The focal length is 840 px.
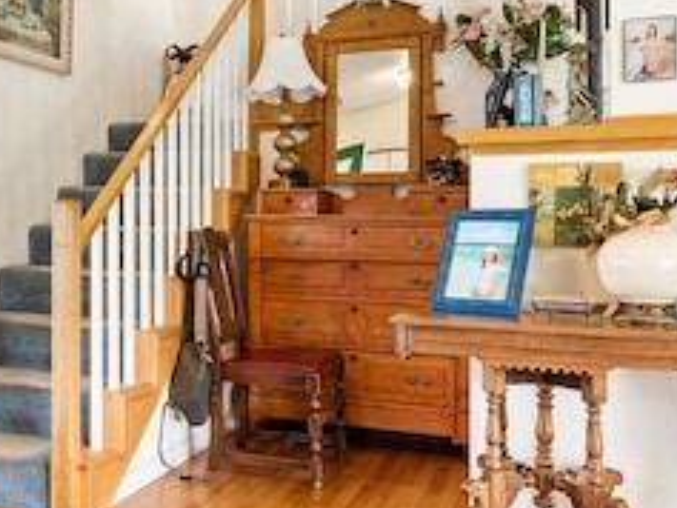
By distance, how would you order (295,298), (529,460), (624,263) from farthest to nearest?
(295,298) → (529,460) → (624,263)

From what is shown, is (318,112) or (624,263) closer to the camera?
(624,263)

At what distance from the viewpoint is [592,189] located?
2.91m

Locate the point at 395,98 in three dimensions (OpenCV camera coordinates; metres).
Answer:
(0.27, -0.82, 4.56)

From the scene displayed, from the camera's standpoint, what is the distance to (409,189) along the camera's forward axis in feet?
14.3

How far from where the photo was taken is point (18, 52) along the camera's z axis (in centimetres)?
387

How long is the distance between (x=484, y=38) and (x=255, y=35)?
164 centimetres

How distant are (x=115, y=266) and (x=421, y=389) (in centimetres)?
155

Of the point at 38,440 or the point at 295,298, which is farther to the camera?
the point at 295,298

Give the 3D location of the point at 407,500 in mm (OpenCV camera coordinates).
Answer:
(229, 943, 3440)

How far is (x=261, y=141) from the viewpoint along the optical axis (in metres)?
4.82

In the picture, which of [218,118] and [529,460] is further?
[218,118]

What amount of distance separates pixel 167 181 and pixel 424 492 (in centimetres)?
164

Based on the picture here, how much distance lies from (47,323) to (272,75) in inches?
64.4

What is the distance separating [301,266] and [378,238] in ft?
1.28

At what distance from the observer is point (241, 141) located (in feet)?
14.4

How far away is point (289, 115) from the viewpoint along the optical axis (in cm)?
469

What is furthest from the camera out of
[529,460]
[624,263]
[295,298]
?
[295,298]

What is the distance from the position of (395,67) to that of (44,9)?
1.86 metres

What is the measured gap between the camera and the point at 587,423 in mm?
2747

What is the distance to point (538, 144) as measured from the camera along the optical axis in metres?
2.93

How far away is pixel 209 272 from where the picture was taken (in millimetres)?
3621

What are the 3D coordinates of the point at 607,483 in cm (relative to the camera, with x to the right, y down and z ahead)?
(68, 61, 253)
